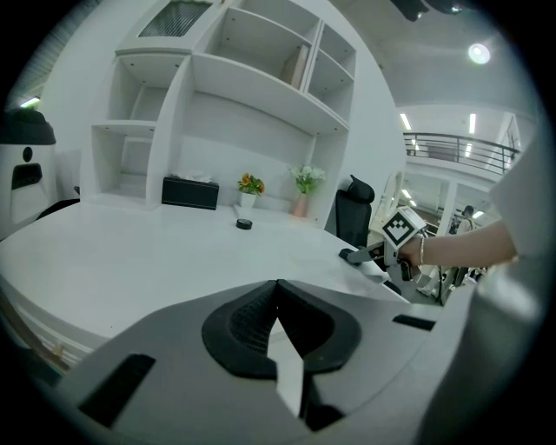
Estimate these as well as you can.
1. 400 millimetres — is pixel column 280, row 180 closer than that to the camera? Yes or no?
No
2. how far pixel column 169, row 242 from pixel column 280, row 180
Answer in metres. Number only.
0.627
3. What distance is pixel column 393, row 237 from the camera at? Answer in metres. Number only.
0.215
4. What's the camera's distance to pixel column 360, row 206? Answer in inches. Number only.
38.5
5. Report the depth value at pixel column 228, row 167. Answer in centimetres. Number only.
58.8
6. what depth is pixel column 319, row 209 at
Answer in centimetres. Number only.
66.4
